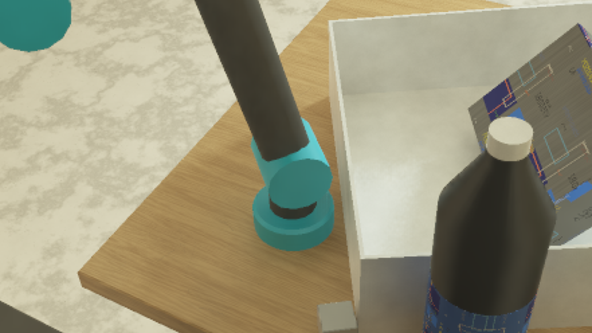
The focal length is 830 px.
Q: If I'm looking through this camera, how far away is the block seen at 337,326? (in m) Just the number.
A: 0.82
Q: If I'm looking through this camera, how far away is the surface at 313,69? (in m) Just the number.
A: 1.19
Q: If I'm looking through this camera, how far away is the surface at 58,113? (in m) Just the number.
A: 2.22
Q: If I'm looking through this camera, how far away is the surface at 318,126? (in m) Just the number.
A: 1.10
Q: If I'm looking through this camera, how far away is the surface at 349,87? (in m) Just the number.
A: 1.13
